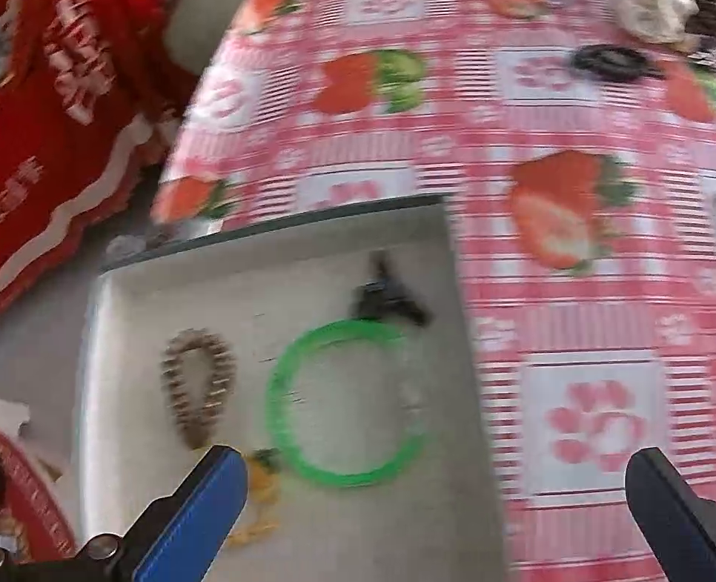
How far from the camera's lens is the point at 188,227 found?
0.29 m

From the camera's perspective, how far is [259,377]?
228 mm

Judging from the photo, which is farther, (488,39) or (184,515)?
(488,39)

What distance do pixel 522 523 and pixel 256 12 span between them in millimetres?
462

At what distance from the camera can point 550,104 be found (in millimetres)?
272

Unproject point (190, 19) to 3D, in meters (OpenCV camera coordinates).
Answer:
(-0.273, -0.413, 0.582)

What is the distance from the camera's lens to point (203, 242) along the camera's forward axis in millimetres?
240

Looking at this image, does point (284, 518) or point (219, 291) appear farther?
point (219, 291)

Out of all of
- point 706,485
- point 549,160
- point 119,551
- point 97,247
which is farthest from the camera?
point 97,247

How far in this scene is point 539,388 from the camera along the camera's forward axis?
0.651 ft

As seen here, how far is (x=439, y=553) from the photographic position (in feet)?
0.56

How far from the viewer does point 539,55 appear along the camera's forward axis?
0.30m

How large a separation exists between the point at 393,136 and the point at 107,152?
2.648 ft

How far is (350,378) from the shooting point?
0.22 meters

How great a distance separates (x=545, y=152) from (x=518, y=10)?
7.15 inches

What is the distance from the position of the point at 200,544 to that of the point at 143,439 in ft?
0.57

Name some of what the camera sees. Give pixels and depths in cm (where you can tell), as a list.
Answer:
- green bangle [347, 404]
- beaded bracelet [197, 386]
- small black clip [384, 296]: 21.6 cm

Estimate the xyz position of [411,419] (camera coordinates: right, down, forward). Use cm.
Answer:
(2.4, 5.8, 20.0)
